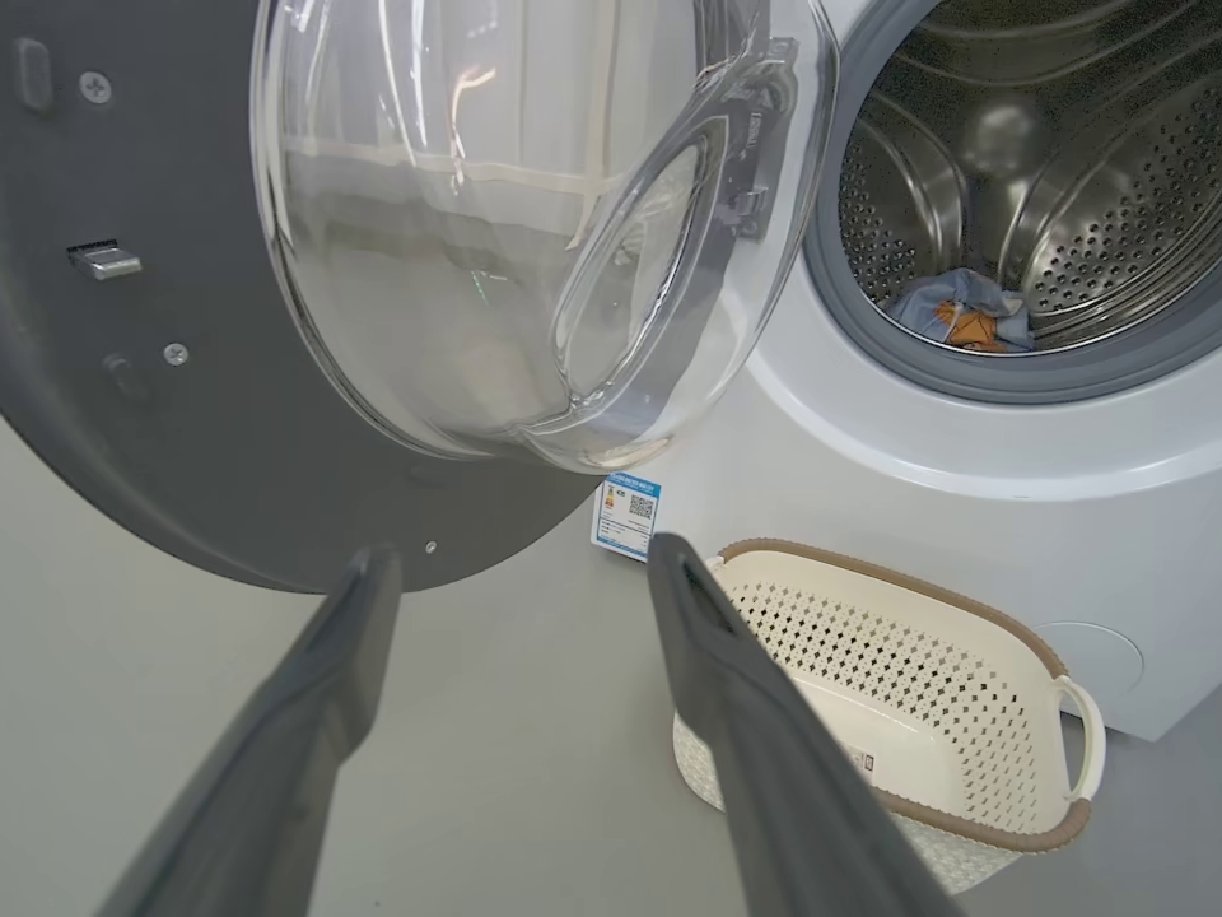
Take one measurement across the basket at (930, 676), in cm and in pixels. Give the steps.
Real size: about 24.7 cm
Edges: (840, 556), (1059, 848)
Size in the image = sqrt((1059 - 840)^2 + (848 - 556)^2) = 365 px
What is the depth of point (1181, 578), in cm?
45.0
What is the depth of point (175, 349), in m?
0.196
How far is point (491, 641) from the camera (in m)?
0.633
